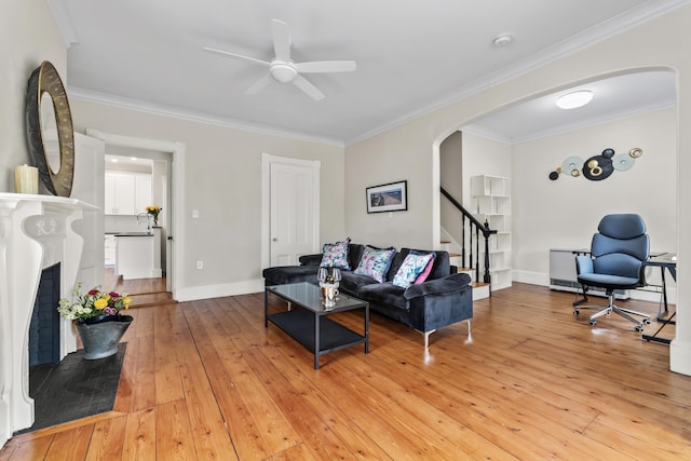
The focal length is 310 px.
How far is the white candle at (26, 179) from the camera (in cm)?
164.1
